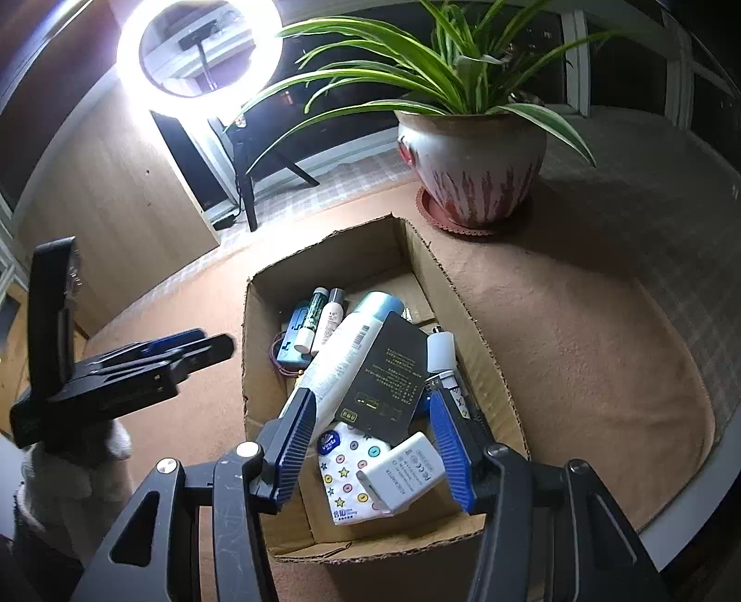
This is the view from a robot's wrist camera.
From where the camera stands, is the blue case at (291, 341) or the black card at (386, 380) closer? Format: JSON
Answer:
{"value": "black card"}
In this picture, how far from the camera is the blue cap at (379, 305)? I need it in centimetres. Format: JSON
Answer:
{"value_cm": 24.2}
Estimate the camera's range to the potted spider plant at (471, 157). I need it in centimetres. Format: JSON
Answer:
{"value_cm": 20.9}
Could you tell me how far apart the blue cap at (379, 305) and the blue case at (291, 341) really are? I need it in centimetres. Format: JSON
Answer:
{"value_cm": 9.8}
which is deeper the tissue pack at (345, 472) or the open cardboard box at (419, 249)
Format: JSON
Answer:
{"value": "open cardboard box"}
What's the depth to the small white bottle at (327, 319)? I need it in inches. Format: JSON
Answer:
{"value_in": 10.5}
